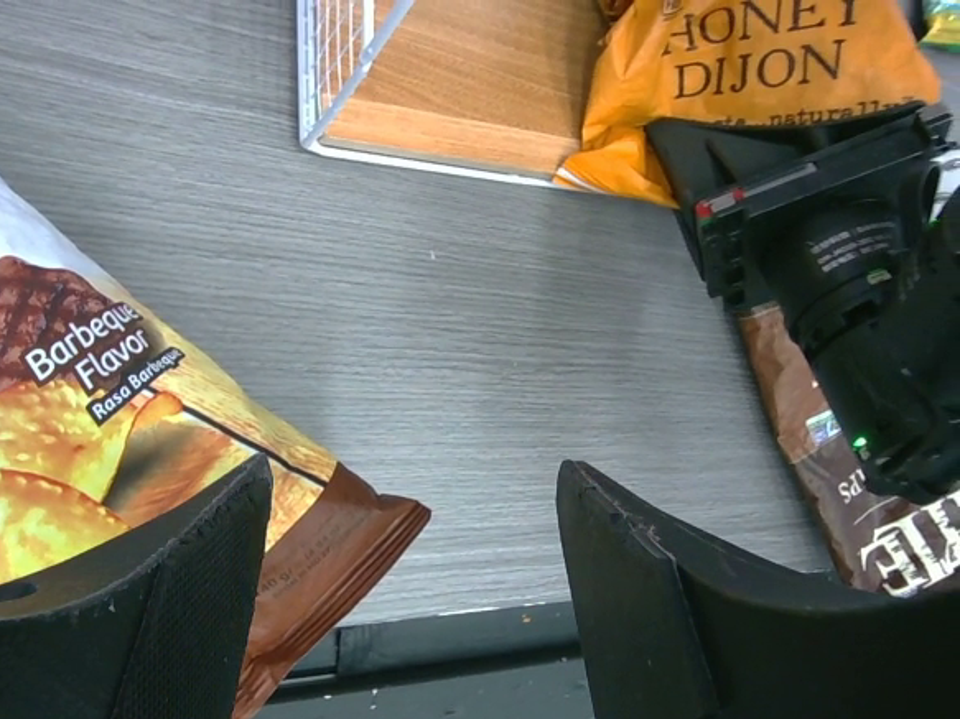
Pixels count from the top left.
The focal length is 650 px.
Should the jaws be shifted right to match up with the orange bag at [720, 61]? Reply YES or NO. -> YES
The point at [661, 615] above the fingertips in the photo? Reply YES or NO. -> NO
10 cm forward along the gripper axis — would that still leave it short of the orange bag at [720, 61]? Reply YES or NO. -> YES
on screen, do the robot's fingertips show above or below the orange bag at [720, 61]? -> below
